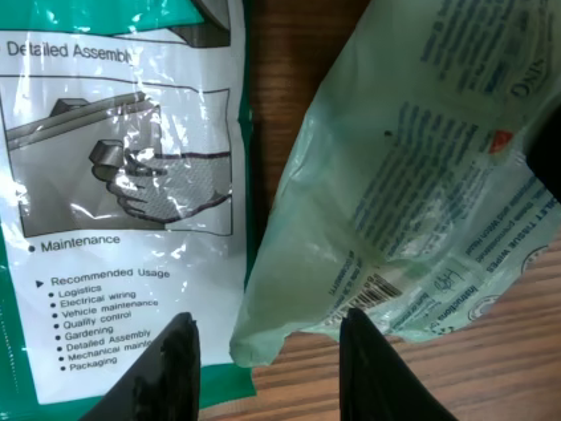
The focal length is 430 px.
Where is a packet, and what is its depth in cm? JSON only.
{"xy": [417, 217], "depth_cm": 9.7}
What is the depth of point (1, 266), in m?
0.10
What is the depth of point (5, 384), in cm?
11.6
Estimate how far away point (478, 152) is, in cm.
9.0
